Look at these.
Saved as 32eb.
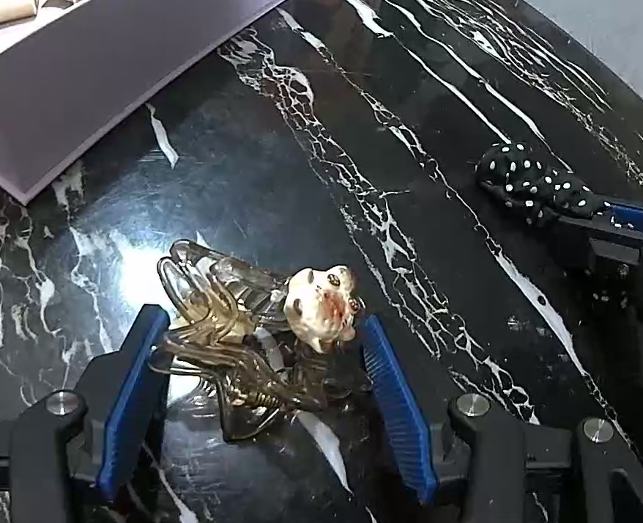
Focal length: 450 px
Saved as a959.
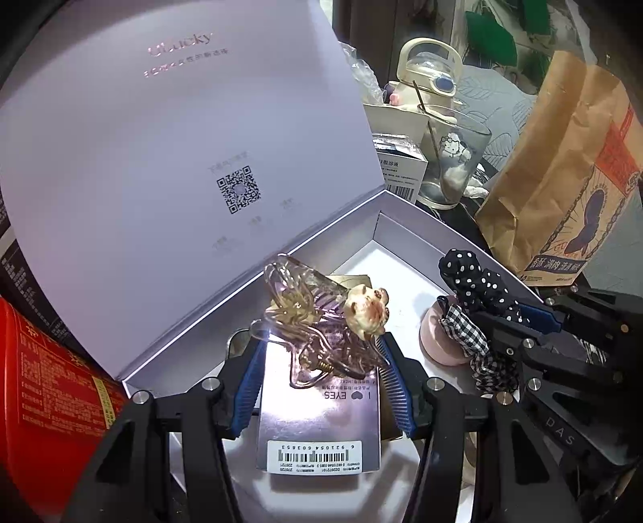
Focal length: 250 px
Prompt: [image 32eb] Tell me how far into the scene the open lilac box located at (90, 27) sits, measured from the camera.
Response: 12.2cm

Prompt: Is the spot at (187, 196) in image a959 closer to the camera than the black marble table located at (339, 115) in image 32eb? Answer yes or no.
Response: Yes

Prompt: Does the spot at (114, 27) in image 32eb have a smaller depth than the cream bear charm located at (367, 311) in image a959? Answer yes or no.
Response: No

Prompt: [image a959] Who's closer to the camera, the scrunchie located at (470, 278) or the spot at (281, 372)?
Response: The spot at (281, 372)

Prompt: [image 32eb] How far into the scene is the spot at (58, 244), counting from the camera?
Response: 13.2cm

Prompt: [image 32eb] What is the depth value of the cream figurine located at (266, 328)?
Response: 10.2cm

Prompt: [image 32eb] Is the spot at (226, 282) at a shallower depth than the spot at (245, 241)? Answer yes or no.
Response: Yes

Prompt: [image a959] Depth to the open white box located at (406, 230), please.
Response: 18.9cm

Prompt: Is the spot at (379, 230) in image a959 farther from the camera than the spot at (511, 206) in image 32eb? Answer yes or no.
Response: Yes

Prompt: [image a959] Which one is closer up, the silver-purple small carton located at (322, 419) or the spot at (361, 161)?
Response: The silver-purple small carton located at (322, 419)

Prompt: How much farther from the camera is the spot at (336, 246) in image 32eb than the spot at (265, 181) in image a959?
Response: 3.6cm

